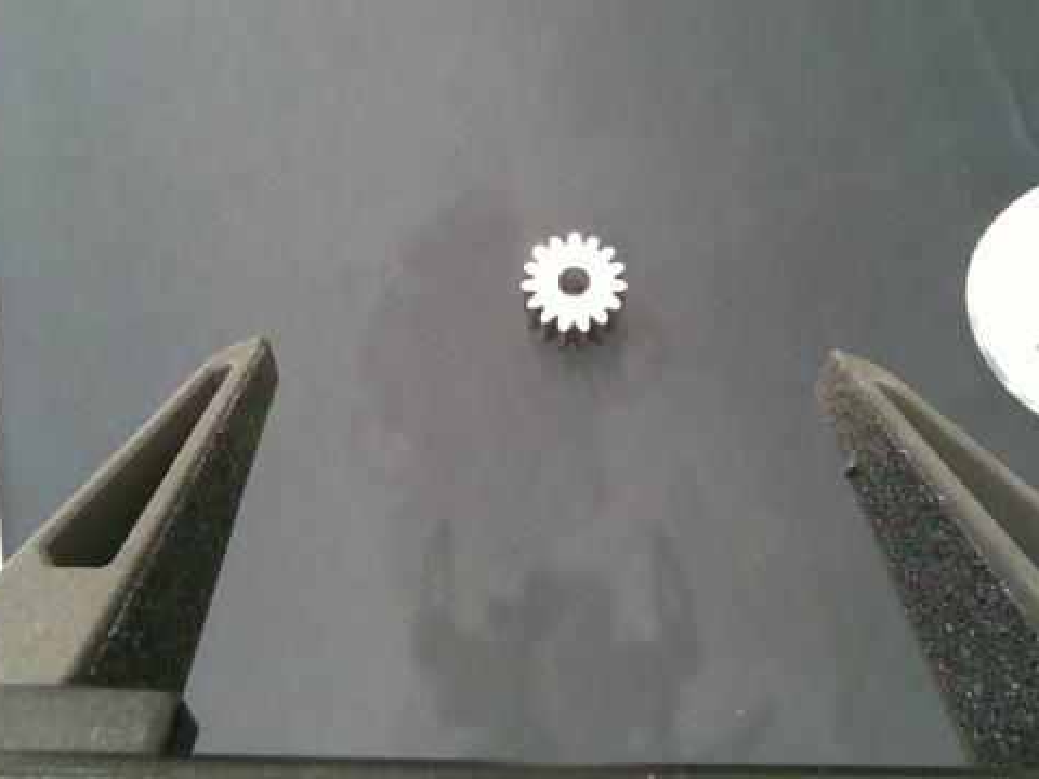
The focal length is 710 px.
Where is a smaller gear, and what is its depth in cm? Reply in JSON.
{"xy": [572, 284], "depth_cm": 36.4}
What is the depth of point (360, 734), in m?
0.34
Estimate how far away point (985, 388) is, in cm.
35.0
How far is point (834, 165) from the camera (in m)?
0.38
